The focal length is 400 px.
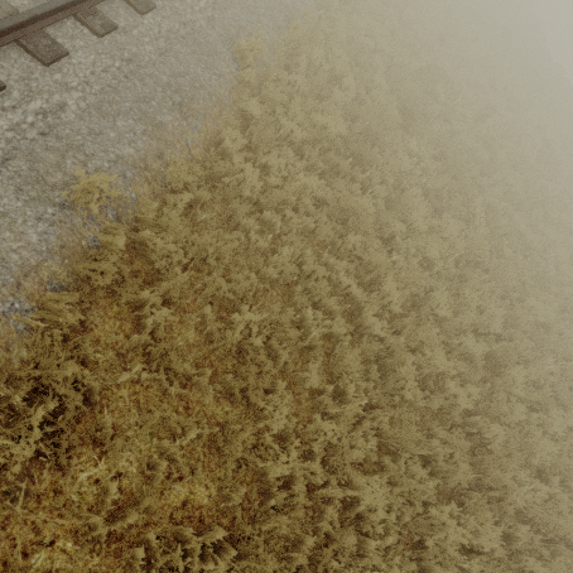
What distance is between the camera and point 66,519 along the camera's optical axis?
339 cm

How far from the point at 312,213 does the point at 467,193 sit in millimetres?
5332

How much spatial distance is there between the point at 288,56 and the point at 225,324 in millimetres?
6740

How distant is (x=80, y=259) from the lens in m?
4.24

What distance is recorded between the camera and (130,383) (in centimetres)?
431

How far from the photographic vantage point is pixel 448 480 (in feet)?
20.1

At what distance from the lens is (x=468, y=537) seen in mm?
5314

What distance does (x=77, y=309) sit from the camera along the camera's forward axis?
4.05 metres

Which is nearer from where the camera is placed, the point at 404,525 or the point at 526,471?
the point at 404,525

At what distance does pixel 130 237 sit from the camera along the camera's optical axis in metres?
4.93

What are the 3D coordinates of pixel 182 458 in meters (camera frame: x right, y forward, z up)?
(-1.17, 4.29, -1.90)

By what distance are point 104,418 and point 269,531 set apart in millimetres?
2125

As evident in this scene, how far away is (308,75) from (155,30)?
432cm

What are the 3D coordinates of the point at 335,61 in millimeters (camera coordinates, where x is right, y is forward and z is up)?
(1051, 9729, 5226)

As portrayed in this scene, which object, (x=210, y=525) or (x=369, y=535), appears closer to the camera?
(x=210, y=525)

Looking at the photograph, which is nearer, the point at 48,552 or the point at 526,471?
the point at 48,552

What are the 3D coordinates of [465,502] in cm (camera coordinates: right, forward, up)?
(262, 631, -326)

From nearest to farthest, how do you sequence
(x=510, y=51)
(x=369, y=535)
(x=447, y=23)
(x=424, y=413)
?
(x=369, y=535)
(x=424, y=413)
(x=447, y=23)
(x=510, y=51)

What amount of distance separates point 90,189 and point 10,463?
9.08 ft

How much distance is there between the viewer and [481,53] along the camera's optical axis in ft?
60.8

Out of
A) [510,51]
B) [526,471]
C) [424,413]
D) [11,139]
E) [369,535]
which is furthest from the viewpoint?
[510,51]

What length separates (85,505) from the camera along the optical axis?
358 cm

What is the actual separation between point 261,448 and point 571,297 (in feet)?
34.5
